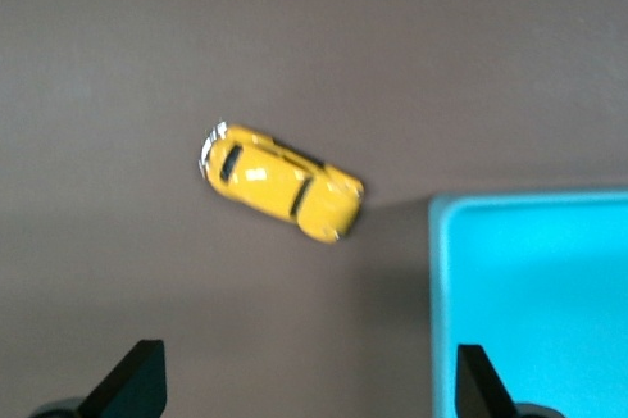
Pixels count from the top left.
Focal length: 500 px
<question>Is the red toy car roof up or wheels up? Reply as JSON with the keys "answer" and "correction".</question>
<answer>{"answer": "roof up", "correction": "The toy car is yellow, not red."}</answer>
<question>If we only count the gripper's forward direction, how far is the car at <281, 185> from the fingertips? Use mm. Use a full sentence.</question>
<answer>Along where the gripper points, the separation between its tips and the car at <281, 185> is 156 mm.</answer>
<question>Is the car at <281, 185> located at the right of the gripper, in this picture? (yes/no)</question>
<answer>no</answer>
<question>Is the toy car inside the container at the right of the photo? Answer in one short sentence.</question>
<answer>No, the toy car is outside the container.</answer>
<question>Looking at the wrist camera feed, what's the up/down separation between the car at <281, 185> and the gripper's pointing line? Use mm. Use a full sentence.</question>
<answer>Seen from the wrist camera, the car at <281, 185> sits off the gripper axis vertically, at 34 mm up.</answer>
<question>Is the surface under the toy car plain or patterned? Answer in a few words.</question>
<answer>Plain, with no pattern</answer>
